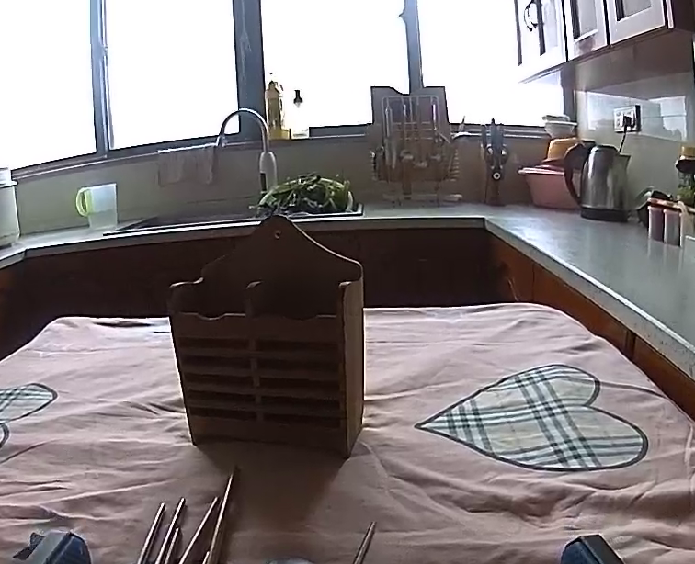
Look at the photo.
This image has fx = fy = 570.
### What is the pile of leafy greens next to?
The leafy greens are next to the curved faucet, by the sink.

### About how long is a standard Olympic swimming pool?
50 metres

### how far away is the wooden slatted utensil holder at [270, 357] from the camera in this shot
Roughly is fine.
It's 43 centimeters away.

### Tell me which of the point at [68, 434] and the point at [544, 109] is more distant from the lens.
It's the point at [544, 109].

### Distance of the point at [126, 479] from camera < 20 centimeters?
no

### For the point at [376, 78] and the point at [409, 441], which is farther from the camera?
The point at [376, 78] sits farther back.

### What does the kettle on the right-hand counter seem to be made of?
Shiny metal, probably stainless steel

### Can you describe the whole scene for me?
This is a kitchen with a cloth-covered table in the foreground, where a slatted holder stands behind some thin sticks lying on the pink cloth. Behind it, a counter runs around the room with a sink, leafy greens and a kettle. Bright windows line the back wall, and cabinets hang at the upper right.

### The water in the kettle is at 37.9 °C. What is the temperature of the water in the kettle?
The water in the kettle is at 37.9 °C.

